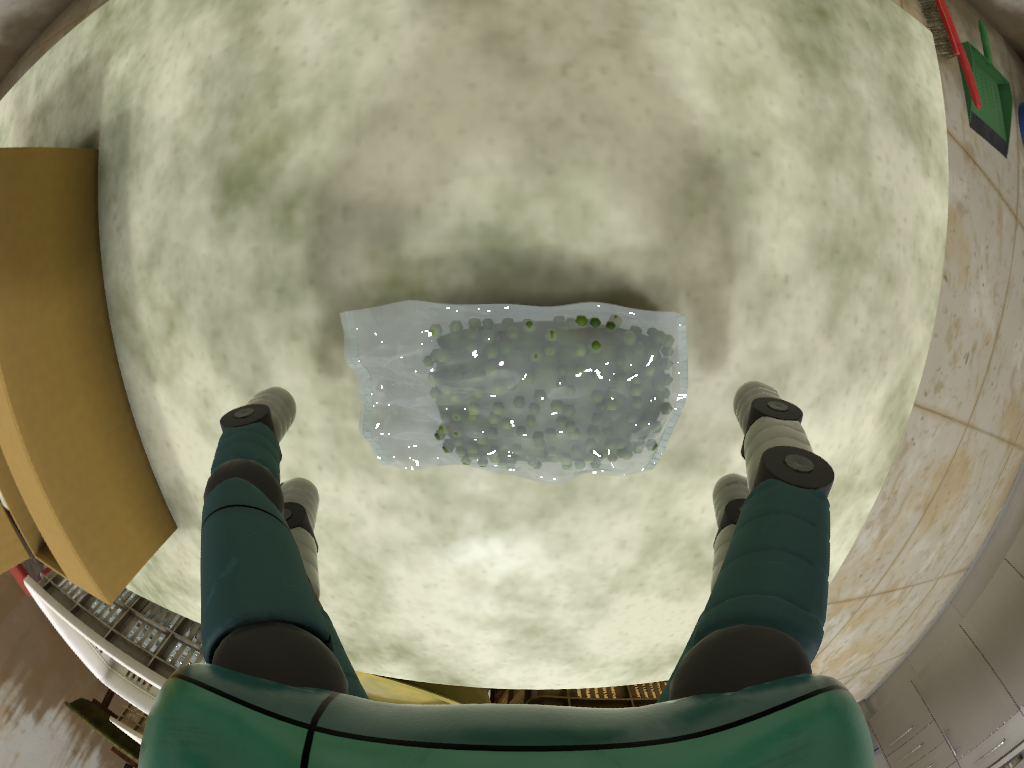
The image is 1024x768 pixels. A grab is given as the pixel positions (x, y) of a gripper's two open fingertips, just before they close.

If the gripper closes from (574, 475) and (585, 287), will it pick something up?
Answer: Yes

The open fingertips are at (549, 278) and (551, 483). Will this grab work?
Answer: Yes

